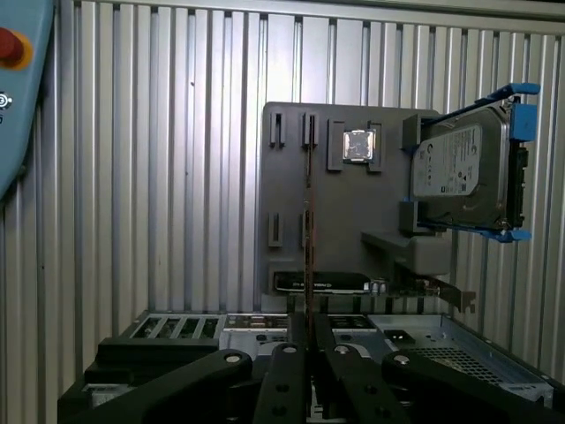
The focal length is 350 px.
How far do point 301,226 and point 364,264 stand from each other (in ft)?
0.280

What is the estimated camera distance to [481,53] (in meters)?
0.409

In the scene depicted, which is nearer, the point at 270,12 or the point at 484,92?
the point at 270,12

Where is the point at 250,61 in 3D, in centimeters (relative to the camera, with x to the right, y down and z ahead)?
(-3.7, -17.2, 38.5)

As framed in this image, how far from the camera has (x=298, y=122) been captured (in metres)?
0.384

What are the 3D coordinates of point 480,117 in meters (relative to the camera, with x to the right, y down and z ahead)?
(0.160, -0.080, 0.280)

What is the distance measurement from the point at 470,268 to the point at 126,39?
473mm

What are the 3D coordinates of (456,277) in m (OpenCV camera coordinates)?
(0.209, 0.074, 0.419)

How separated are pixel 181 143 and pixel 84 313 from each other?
0.216 m

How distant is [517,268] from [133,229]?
459mm

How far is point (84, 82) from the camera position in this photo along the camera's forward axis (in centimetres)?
37.1

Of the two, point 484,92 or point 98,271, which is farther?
point 484,92

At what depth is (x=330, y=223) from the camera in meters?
0.393

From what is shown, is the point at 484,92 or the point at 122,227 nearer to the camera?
the point at 122,227

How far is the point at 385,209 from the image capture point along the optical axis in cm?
39.8

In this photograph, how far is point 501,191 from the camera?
0.850ft

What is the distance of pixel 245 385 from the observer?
97mm

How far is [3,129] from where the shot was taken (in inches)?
13.27

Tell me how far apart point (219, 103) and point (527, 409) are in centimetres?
37.1

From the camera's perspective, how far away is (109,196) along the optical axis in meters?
0.378

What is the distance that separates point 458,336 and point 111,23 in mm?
503
